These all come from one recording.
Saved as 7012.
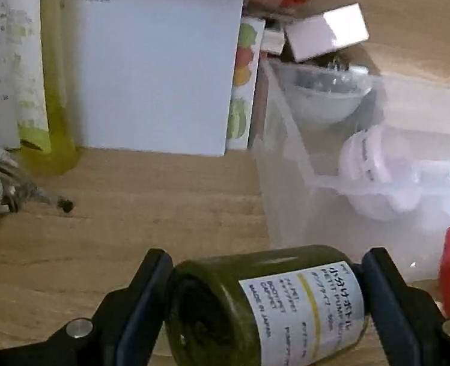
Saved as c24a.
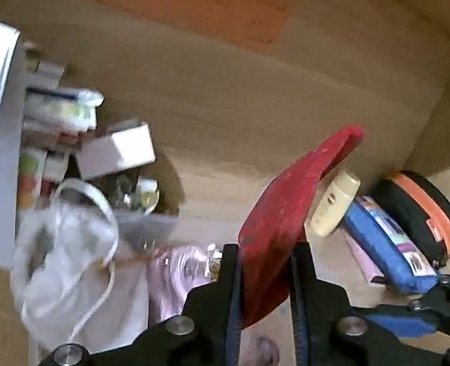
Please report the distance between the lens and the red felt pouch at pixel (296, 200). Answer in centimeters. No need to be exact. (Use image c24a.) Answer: 11
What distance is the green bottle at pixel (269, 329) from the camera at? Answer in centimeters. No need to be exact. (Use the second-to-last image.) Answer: 8
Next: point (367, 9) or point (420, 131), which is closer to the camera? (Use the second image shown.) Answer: point (367, 9)
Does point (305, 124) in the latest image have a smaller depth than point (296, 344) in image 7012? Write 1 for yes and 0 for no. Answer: 0
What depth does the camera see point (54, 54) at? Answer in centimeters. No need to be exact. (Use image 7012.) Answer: 22
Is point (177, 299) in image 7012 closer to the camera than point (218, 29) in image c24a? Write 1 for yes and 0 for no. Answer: 1
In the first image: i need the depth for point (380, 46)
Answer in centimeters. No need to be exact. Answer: 37
